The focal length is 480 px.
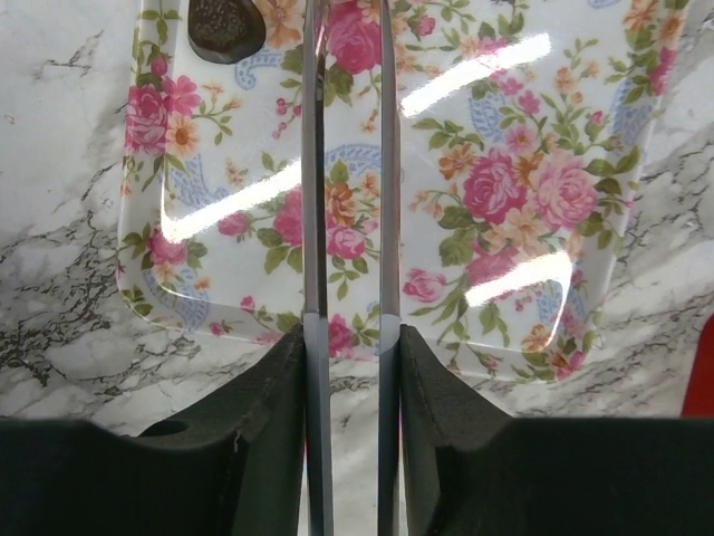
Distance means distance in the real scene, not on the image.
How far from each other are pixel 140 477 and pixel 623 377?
25.5 centimetres

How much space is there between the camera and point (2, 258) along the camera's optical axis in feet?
0.72

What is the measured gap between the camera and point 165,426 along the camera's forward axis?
0.07 m

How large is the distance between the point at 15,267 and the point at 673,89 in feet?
1.01

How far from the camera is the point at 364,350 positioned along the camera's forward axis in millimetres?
225

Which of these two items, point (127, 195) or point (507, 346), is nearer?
point (127, 195)

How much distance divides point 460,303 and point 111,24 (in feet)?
0.63

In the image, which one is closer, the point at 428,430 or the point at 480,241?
the point at 428,430

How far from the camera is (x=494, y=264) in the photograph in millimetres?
223

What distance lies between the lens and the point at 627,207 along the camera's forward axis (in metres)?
0.21

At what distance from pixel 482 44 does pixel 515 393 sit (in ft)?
0.54

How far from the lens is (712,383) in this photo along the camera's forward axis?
226mm

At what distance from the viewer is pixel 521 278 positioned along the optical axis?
0.23 meters

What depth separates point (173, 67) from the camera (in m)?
0.20

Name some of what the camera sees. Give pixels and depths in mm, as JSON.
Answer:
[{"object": "tray", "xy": [526, 168], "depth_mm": 215}]

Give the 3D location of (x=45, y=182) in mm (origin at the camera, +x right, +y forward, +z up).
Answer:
(-135, 214, 37)

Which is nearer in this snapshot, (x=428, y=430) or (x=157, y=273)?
(x=428, y=430)

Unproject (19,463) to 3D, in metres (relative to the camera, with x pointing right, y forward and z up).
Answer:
(-0.023, 0.033, -0.013)
